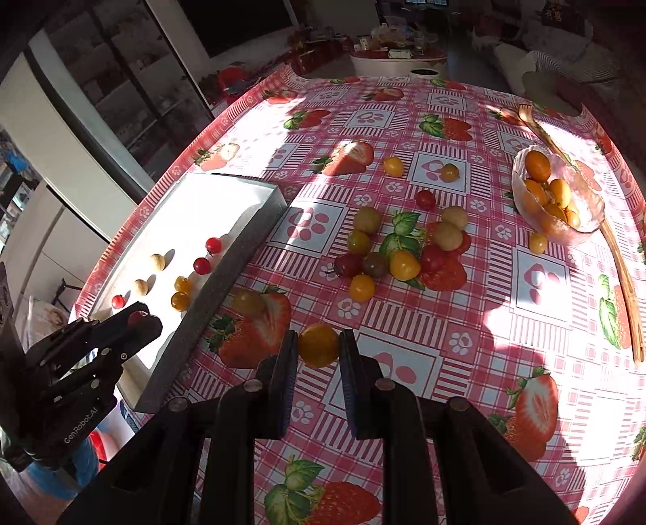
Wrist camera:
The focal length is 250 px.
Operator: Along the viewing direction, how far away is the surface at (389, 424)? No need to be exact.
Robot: I'd say 6 cm.
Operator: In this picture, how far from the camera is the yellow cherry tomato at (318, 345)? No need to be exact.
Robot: Maybe 12 cm.
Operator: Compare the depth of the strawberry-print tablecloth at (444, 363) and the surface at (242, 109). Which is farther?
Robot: It would be the surface at (242, 109).
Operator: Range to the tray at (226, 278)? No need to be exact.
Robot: Around 24 cm.
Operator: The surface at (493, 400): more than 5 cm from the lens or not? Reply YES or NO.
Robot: YES
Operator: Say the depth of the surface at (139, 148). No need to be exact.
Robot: Somewhere near 127 cm.
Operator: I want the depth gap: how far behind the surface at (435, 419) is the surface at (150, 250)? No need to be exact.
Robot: It's 25 cm farther away.
